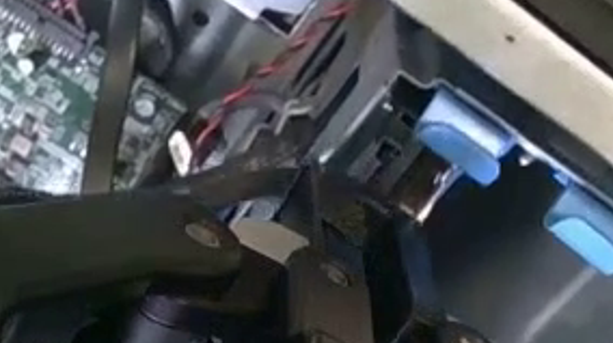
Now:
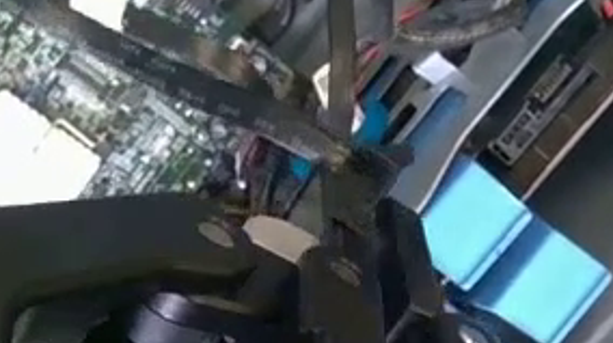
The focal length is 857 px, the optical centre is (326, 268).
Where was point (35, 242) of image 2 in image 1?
on the gripper
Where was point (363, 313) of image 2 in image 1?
on the gripper
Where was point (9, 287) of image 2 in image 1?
on the gripper
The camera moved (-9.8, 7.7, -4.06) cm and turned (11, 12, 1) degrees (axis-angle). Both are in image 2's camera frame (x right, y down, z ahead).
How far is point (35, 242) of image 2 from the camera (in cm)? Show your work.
Same point in image 1: it moves with the camera, so can't triangulate
Estimated depth ≈ 9.1 cm
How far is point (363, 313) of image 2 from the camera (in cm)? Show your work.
Same point in image 1: it moves with the camera, so can't triangulate
Estimated depth ≈ 11.0 cm
